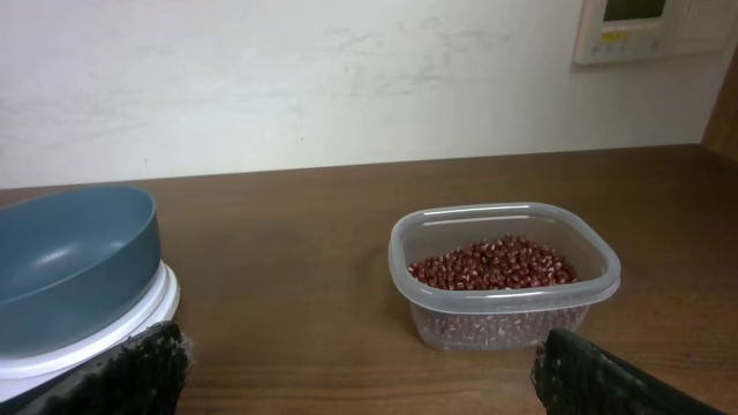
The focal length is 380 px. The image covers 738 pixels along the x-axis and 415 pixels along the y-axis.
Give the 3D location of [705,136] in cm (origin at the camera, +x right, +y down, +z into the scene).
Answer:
(56.8, -11.8, 62.0)

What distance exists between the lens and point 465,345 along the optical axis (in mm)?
282

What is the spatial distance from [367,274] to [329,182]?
22.9 centimetres

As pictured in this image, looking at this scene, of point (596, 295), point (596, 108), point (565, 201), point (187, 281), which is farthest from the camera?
point (596, 108)

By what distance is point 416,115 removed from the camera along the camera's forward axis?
59.0 cm

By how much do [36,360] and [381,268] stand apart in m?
0.28

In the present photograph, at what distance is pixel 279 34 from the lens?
52.5 cm

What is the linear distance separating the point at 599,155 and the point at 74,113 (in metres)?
0.83

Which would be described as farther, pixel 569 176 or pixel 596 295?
pixel 569 176

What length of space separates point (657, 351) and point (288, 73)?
529 mm

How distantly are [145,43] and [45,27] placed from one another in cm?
13.1

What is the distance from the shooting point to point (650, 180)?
1.709 feet

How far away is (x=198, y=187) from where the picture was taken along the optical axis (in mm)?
585

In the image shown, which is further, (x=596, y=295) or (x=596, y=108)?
(x=596, y=108)

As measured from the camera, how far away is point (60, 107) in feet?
1.85

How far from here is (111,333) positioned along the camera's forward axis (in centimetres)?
28.2

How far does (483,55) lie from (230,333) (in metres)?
0.50

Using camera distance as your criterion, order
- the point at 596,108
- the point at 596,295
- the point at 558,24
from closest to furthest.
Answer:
the point at 596,295 < the point at 558,24 < the point at 596,108

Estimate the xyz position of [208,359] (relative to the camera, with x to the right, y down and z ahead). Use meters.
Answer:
(-0.127, 0.123, 0.300)

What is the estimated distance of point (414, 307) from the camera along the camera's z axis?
0.897 feet

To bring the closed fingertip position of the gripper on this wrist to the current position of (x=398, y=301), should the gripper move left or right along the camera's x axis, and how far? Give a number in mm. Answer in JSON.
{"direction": "right", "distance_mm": 30}

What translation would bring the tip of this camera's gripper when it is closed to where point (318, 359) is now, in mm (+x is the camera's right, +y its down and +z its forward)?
(-37, 85, 200)

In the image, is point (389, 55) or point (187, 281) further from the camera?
point (389, 55)

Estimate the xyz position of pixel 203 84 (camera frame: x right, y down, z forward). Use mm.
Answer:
(-242, -182, 555)

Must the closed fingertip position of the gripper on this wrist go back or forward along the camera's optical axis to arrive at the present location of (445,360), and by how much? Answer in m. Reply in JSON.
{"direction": "forward", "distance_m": 0.192}

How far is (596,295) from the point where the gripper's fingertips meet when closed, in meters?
0.21

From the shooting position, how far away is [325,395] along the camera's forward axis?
26.7 cm
